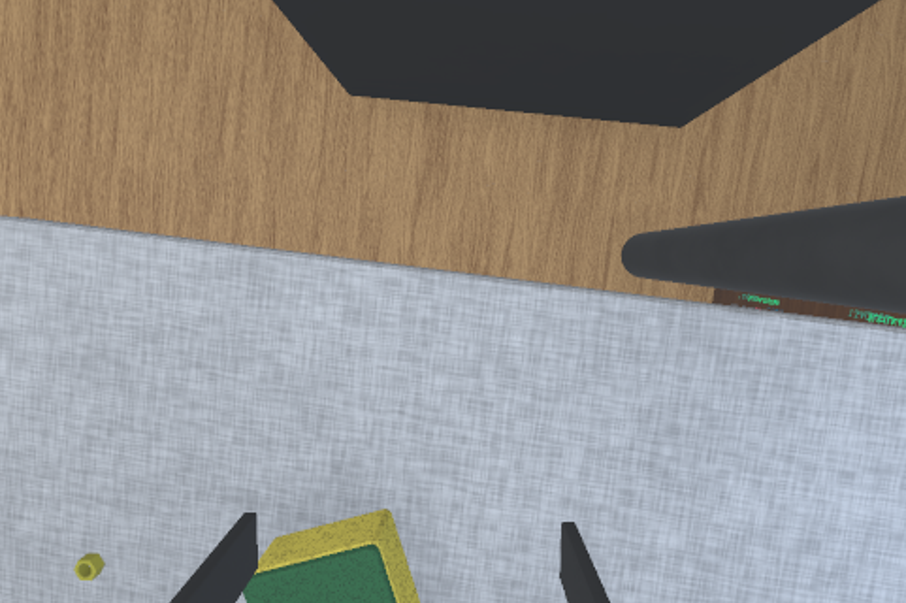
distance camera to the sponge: 22.8cm
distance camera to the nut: 27.5cm
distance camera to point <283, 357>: 26.3cm
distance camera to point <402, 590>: 24.3cm
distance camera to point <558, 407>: 25.2cm
